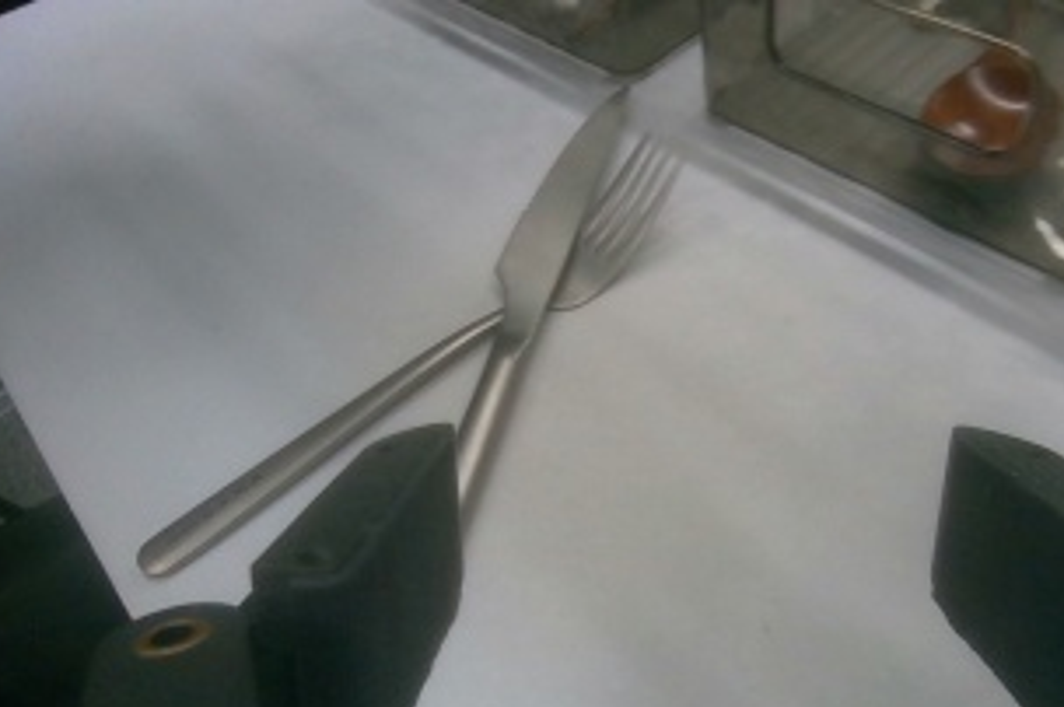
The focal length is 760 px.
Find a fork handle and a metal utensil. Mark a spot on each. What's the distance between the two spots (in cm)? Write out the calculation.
Fork handle: pixel (271, 477), depth ≈ 21.4 cm
Metal utensil: pixel (631, 201), depth ≈ 25.9 cm
Offset in the image plane ≈ 13.6 cm
Depth offset = 25.9 - 21.4 = 4.5 cm
Distance = √(offset in the image plane² + depth offset²) = √(13.6² + 4.5²) = 14.3 cm
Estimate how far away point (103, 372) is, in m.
0.25
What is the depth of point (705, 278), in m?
0.24
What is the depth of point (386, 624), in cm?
7.3
